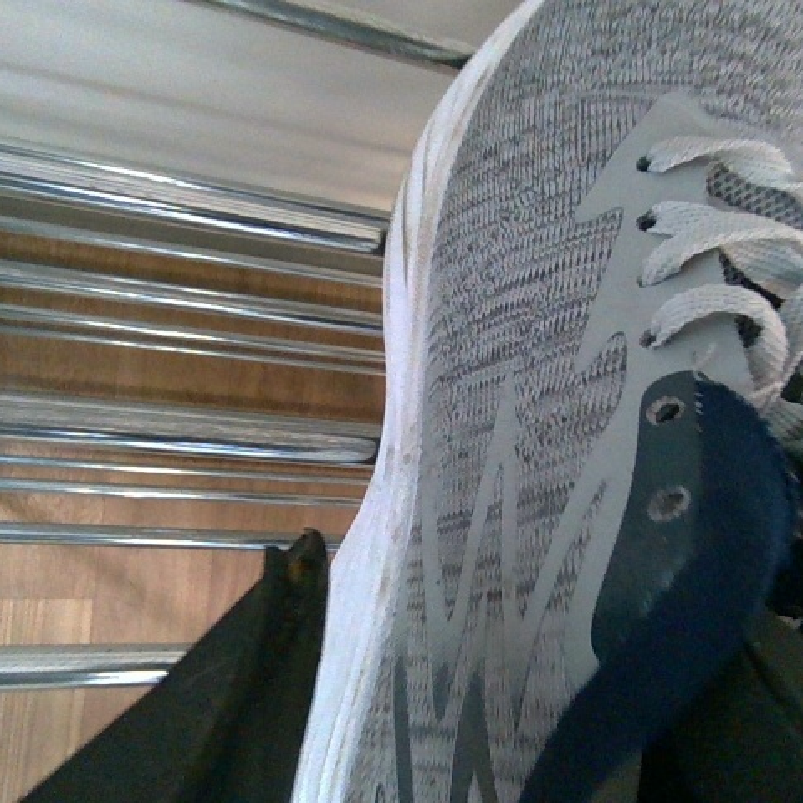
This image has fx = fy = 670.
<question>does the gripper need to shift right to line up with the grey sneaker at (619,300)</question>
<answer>yes</answer>
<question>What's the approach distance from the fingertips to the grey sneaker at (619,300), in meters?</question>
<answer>0.014</answer>
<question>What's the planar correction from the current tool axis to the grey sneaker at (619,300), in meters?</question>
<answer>right: 0.019 and up: 0.035</answer>
